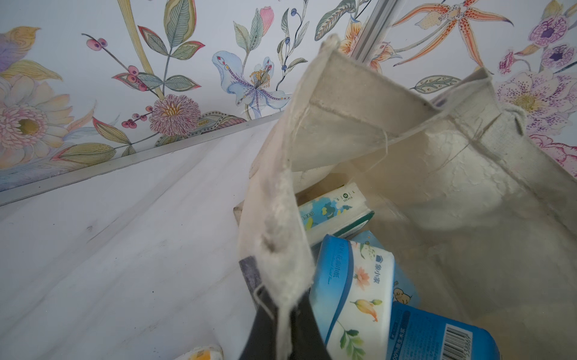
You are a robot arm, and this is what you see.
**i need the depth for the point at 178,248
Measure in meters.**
The distance from the camera to the point at 178,248 comes out to 0.292 metres.

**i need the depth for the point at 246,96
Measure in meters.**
The distance from the camera to the point at 246,96 comes out to 0.450 metres.

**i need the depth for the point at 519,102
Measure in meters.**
The distance from the camera to the point at 519,102 comes out to 0.362 metres.

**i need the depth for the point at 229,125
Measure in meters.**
The distance from the camera to the point at 229,125 comes out to 0.465 metres.

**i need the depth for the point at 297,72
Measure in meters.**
The distance from the camera to the point at 297,72 comes out to 0.488 metres.

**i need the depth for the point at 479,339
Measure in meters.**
The distance from the camera to the point at 479,339 comes out to 0.150 metres.

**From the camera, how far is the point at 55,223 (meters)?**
The camera sees the point at 55,223 at a depth of 0.268 metres.

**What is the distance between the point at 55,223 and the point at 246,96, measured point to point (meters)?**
Going straight from the point at 55,223 to the point at 246,96 covers 0.362 metres.

